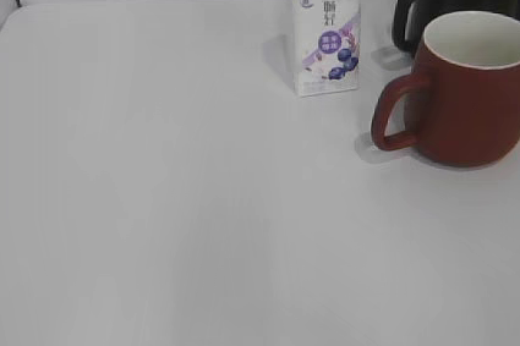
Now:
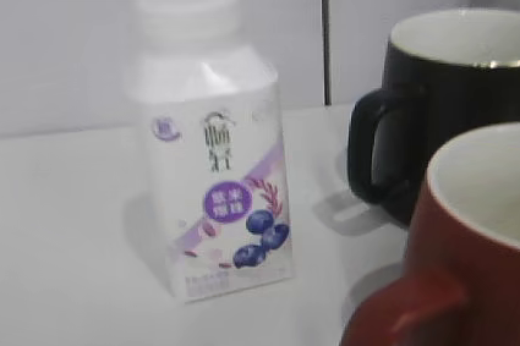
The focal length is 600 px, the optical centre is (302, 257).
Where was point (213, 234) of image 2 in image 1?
[320, 59]
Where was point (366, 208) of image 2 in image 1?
[401, 56]
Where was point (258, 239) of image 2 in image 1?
[342, 64]
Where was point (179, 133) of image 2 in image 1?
[312, 4]
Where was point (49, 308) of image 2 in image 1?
[233, 94]
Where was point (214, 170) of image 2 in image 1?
[325, 25]
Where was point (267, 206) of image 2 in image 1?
[349, 46]
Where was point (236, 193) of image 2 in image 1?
[335, 38]
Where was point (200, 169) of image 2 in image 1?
[319, 23]
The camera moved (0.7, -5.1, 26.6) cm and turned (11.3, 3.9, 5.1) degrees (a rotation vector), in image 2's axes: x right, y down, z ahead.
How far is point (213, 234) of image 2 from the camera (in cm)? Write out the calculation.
Same point in image 1: (320, 59)
Lens distortion: small
Corrected for the turn = (320, 59) rotated by (-11.3, -3.9, -5.1) degrees = (267, 184)
Disparity in x = 267 - 213 = 54 px
Pixels from centre = 267 - 302 = -35 px
Depth = (focal length · move right - pixels from centre · move ahead) / disparity = (600 · 0.7 - (-35) · 26.6) / 54 = (420 - (-931)) / 54 = 1351 / 54 = 25.0 cm
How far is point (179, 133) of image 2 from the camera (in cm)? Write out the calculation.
Same point in image 1: (312, 4)
Lens distortion: small
Corrected for the turn = (312, 4) rotated by (-11.3, -3.9, -5.1) degrees = (255, 136)
Disparity in x = 255 - 179 = 76 px
Pixels from centre = 255 - 302 = -47 px
Depth = (focal length · move right - pixels from centre · move ahead) / disparity = (600 · 0.7 - (-47) · 26.6) / 76 = (420 - (-1250.2)) / 76 = 1670.2 / 76 = 22.0 cm
